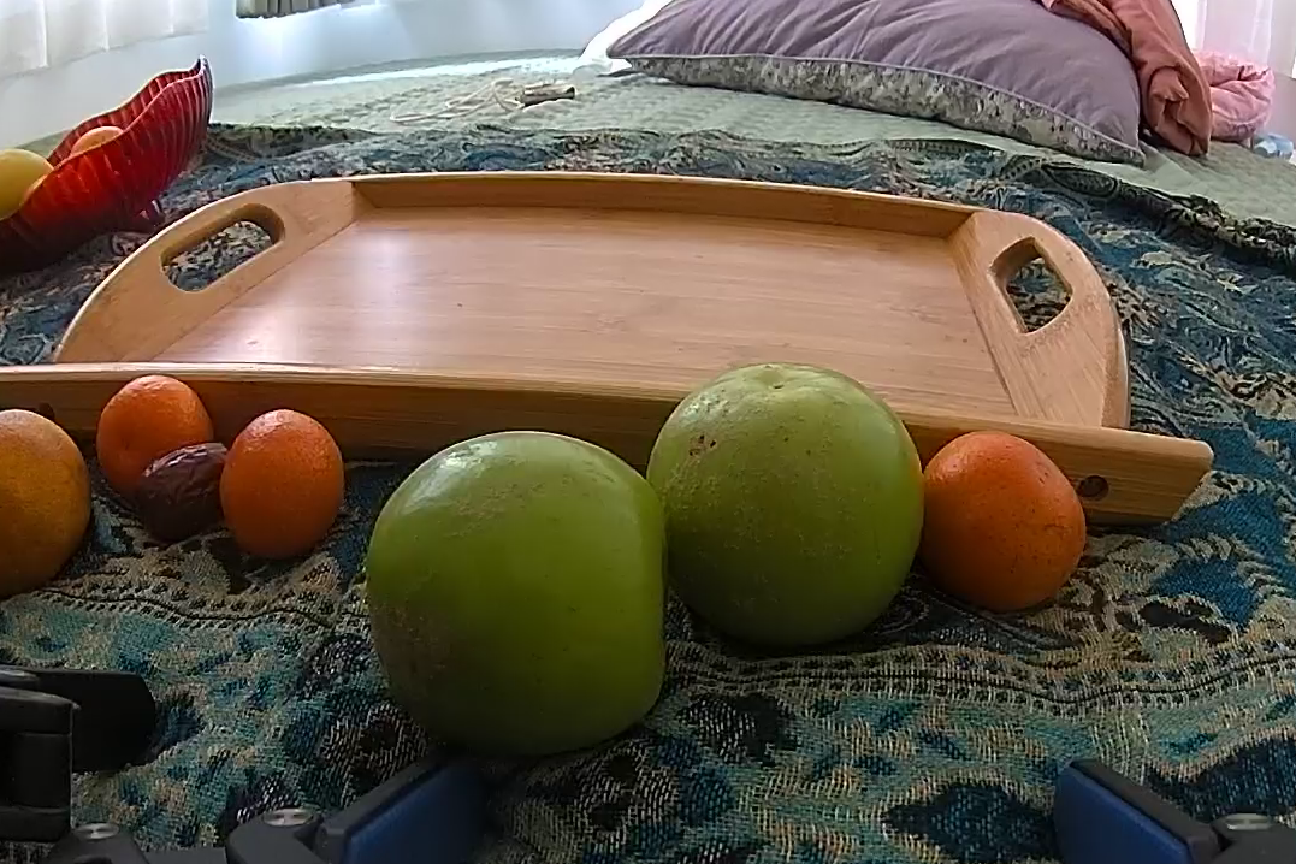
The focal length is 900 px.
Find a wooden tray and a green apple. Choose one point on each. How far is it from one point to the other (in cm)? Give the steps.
Wooden tray: at (424, 314), depth ≈ 29.4 cm
Green apple: at (518, 552), depth ≈ 13.2 cm
Offset across the image ≈ 11.8 cm
Depth offset = 29.4 − 13.2 = 16.2 cm
Distance = √(offset across the image² + depth offset²) = √(11.8² + 16.2²) = 20.0 cm
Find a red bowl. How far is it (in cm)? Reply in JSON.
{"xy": [102, 189], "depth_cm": 39.3}
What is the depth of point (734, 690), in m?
0.163
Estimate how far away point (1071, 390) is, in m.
0.241
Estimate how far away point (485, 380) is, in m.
0.211
